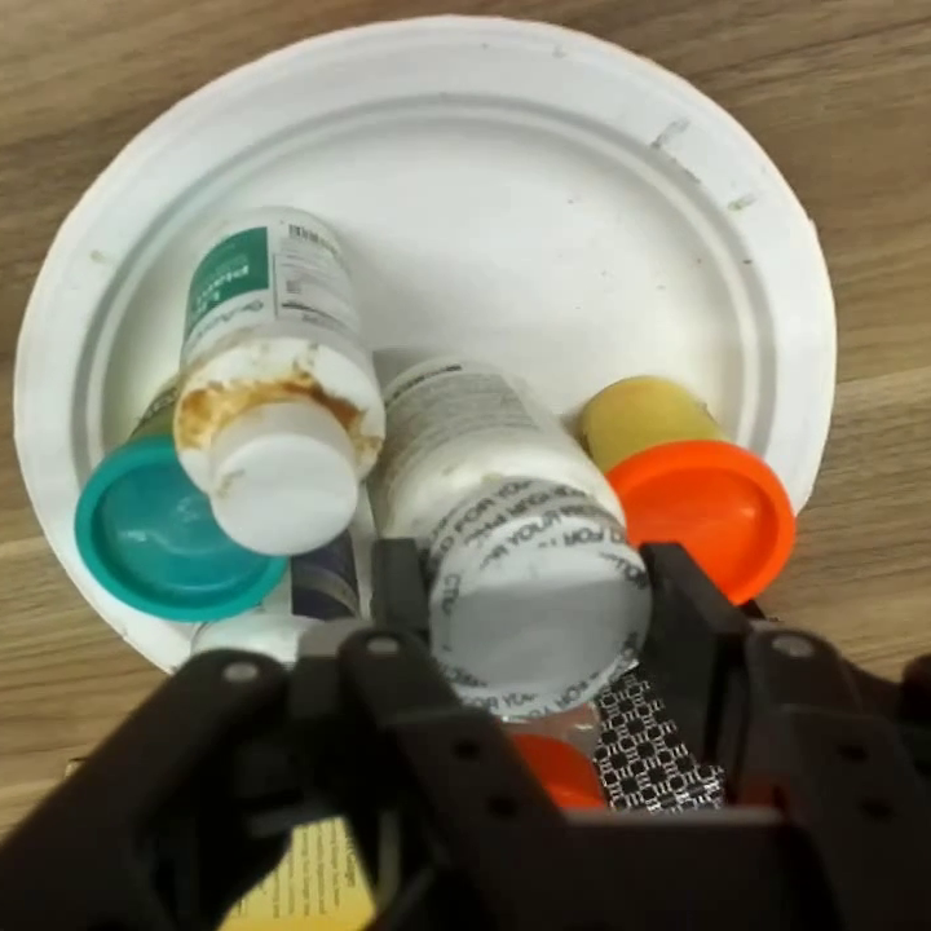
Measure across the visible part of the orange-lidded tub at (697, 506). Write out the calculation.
True size ≈ 6.7 cm
Edges: (591, 400), (777, 575)
Size in the image = sqrt((777 - 591)^2 + (575 - 400)^2) = 255 px
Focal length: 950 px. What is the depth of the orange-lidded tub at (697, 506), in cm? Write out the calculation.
Distance = focal length * true size / size in the image = 950 * 6.7 / 255 = 25.0 cm
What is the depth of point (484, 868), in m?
0.079
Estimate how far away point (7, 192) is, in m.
0.232
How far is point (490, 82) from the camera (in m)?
0.206
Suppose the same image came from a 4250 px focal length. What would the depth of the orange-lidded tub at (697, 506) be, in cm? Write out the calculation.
Distance = focal length * true size / size in the image = 4250 * 6.7 / 255 = 111.7 cm
